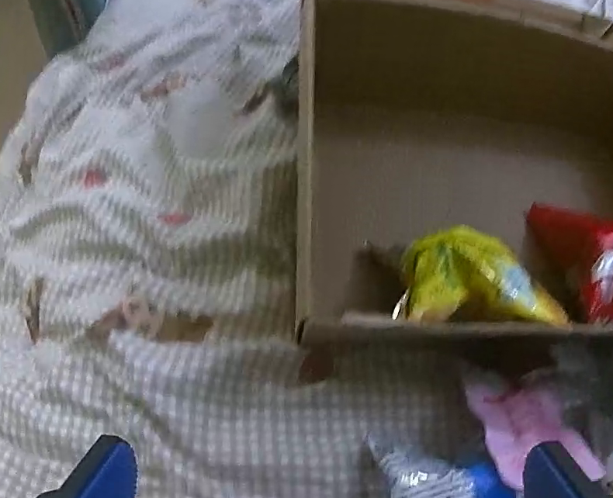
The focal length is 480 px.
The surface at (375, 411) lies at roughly 24.1 centimetres from the camera.
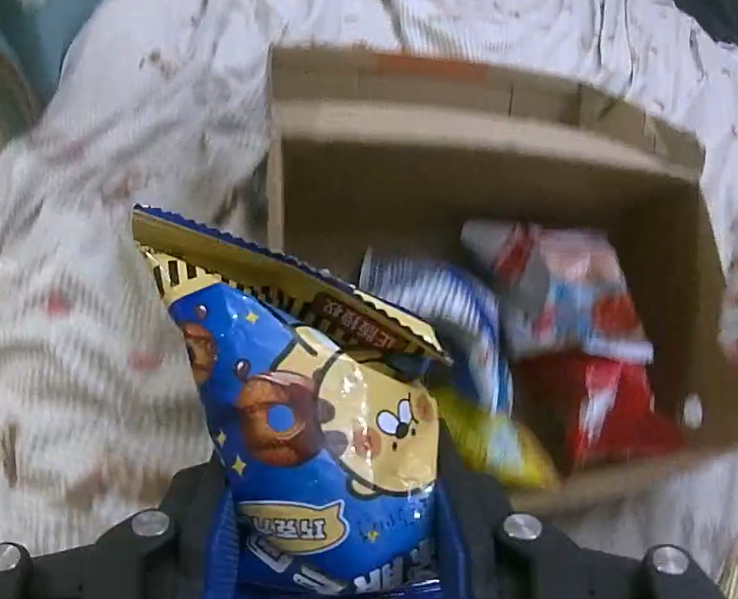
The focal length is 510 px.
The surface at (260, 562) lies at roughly 8.6 centimetres from the camera.
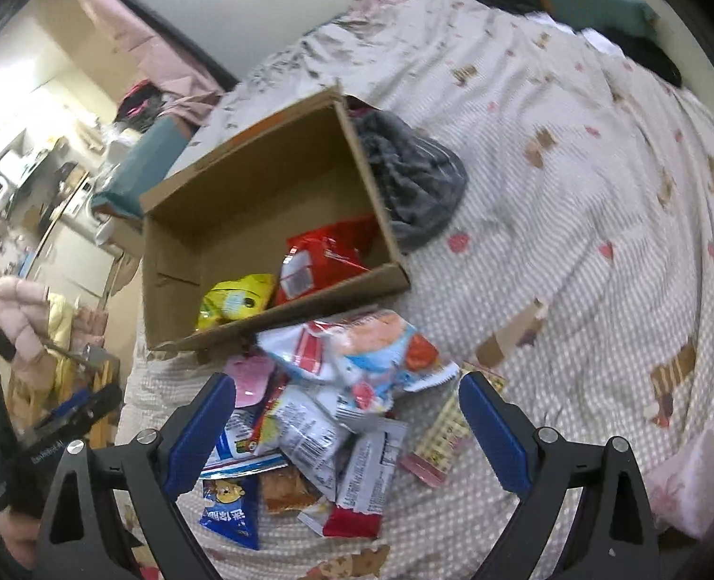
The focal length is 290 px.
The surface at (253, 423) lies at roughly 21.7 centimetres from the camera.
